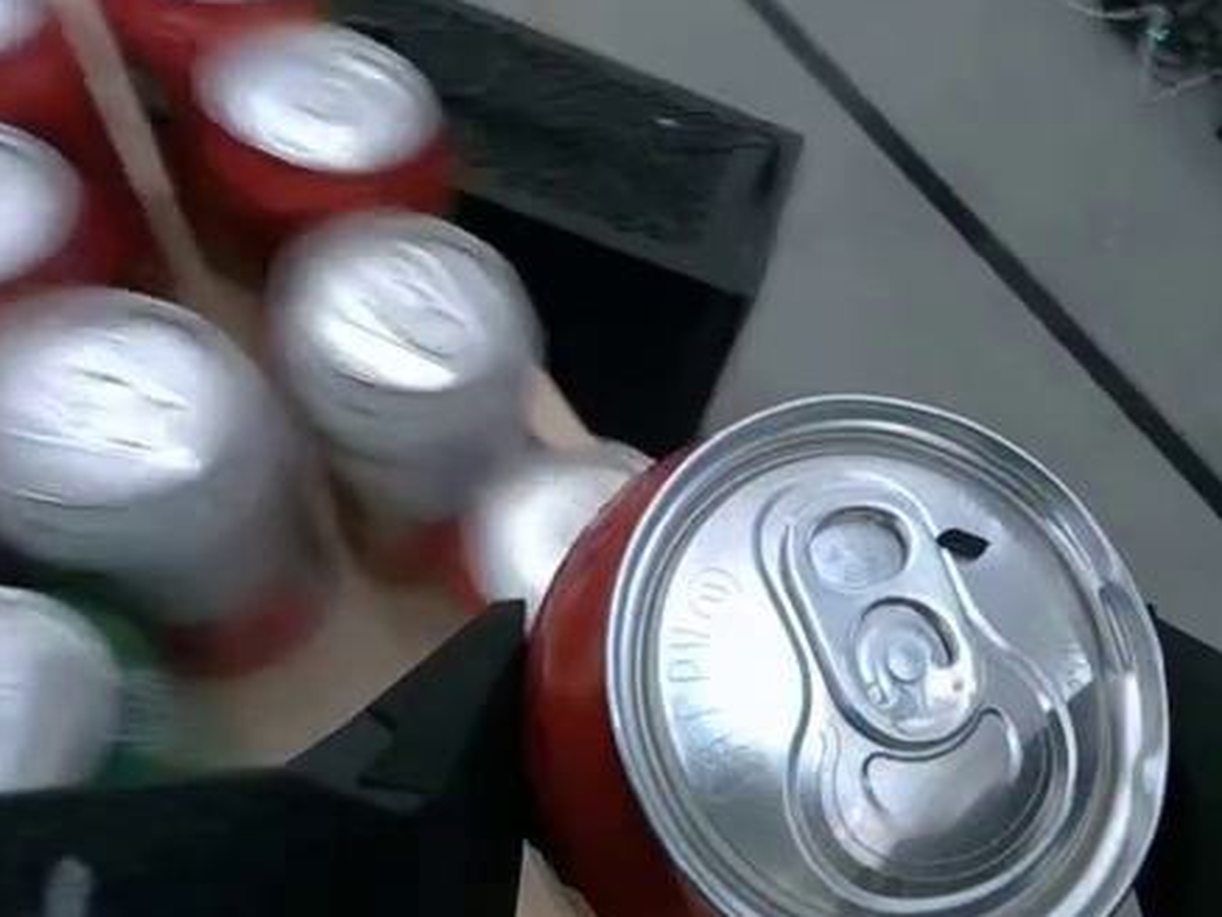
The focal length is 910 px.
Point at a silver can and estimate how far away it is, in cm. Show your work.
Position in the image: (401, 311)
Opposite edges: (305, 412), (527, 301)
Size in the image = sqrt((527 - 305)^2 + (412 - 301)^2) = 248 px
Physical size ≈ 6.5 cm
Depth = focal length * physical size / size in the image = 910 * 6.5 / 248 = 23.9 cm
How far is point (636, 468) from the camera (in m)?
0.239
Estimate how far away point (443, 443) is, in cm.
23.6
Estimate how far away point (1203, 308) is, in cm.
190.7
